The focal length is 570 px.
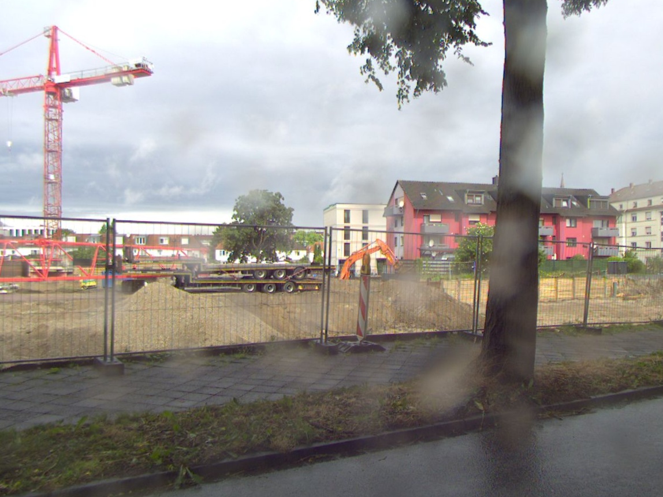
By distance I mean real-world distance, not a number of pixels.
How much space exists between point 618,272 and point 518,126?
2956 inches

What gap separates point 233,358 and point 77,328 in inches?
500

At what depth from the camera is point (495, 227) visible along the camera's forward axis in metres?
6.88

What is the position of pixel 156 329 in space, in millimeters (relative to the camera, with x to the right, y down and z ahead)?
(-5904, 2646, 19080)

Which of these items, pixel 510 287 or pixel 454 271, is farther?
pixel 454 271

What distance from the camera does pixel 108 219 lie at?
25.0 feet

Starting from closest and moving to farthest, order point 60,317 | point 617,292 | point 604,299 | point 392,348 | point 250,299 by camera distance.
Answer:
point 392,348
point 60,317
point 250,299
point 604,299
point 617,292

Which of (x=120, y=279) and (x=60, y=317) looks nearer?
(x=60, y=317)

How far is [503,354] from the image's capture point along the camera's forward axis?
266 inches

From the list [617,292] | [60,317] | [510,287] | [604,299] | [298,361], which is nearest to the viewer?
[510,287]

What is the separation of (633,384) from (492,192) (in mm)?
3092

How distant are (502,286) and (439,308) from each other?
1298 inches

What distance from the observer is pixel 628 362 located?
833cm

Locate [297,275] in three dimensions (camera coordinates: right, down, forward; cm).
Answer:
(-229, 174, 3810)

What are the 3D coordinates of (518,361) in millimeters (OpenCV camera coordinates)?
(2241, 1304, 6787)

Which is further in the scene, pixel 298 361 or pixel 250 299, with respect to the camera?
pixel 250 299

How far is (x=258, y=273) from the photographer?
3615 cm

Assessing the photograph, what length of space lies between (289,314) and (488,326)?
28.4 meters

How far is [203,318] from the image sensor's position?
19792 mm

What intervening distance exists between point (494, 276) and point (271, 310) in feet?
93.3

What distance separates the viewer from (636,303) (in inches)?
2129

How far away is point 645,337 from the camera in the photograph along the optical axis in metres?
11.5

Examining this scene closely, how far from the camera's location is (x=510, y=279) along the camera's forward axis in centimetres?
679
